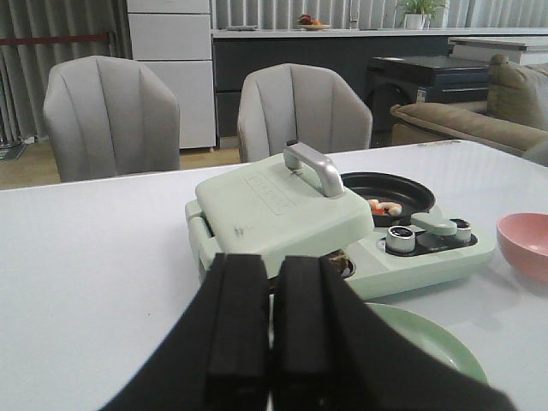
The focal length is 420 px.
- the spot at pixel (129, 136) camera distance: 170.8 centimeters.
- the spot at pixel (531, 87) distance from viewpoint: 174.6 centimeters.
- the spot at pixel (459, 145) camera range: 113.7 centimeters.
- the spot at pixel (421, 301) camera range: 51.7 centimeters.
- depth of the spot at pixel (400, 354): 7.1 centimeters.
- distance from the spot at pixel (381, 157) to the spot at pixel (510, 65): 110.4 centimeters.
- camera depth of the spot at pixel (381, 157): 103.9 centimeters.
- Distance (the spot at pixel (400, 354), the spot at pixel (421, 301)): 48.7 centimeters.
